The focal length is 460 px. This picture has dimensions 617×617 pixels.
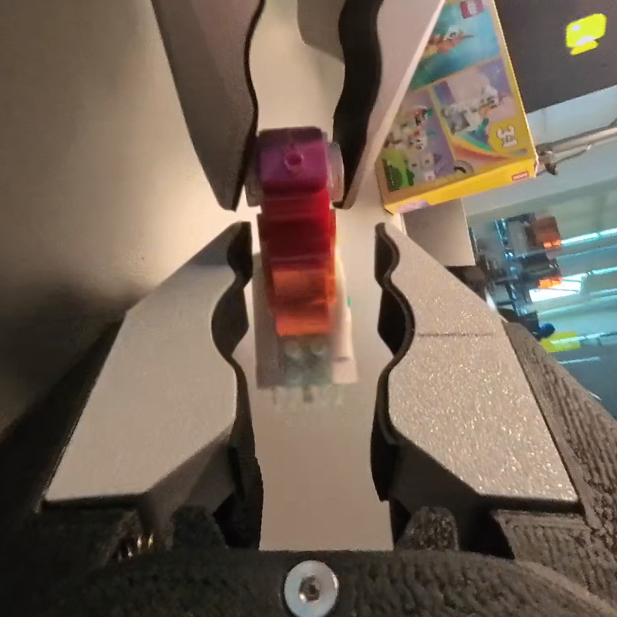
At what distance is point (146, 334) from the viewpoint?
0.304 ft

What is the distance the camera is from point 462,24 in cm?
42.6

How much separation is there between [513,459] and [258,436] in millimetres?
133

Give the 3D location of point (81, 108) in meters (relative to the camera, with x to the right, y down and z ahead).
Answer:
(-0.068, -0.061, 0.136)

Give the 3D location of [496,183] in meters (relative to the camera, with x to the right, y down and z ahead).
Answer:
(0.183, -0.125, 0.435)

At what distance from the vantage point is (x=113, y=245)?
0.457ft

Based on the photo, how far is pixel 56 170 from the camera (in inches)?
4.91

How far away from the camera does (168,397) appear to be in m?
0.080

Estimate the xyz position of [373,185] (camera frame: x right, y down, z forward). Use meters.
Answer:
(0.063, -0.122, 0.437)

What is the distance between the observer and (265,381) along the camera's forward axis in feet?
0.466

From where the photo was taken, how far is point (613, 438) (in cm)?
7.2

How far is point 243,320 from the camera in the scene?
113mm

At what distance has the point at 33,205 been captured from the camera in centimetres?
11.8
